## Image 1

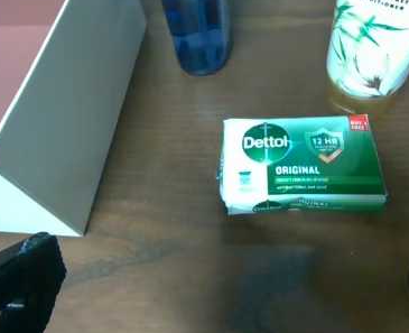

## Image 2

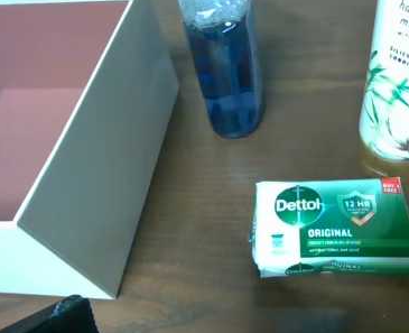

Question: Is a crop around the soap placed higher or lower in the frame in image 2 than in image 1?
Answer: Lower.

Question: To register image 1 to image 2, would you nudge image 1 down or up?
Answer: Down.

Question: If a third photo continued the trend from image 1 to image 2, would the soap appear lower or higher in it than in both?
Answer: Lower.

